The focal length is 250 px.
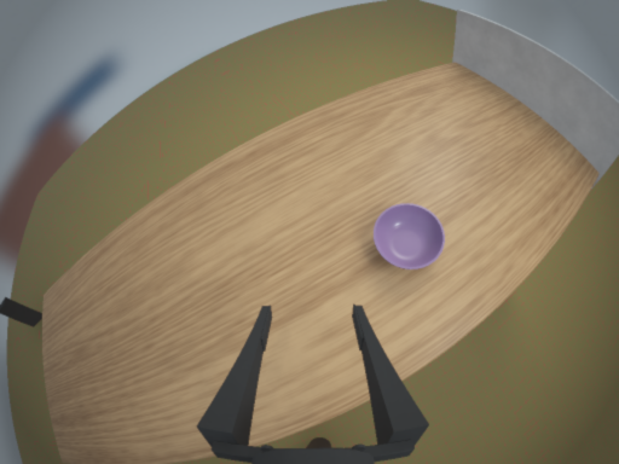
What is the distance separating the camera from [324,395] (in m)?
0.28

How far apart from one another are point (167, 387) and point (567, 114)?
1.03 m

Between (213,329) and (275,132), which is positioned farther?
(275,132)

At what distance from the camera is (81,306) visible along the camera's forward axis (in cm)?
43.3

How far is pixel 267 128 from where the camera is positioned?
5.482 feet

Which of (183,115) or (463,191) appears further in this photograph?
(183,115)

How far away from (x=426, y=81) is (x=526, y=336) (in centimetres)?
106.7

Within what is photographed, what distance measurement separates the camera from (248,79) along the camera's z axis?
221.6 centimetres

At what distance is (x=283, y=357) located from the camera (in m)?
0.31

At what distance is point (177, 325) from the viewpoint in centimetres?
36.5

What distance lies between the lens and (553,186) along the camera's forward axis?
0.33 meters

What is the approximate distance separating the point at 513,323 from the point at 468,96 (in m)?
0.91

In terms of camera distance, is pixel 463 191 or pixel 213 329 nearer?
pixel 213 329

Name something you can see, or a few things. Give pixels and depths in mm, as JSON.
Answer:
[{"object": "bowl", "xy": [409, 236], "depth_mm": 356}]

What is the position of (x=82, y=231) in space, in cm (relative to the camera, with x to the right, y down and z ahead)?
(-216.0, -0.6, 171.2)

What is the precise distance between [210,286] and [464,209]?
1.438ft

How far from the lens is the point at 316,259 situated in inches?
14.75

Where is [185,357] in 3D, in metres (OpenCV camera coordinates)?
(-0.199, 0.201, 0.336)
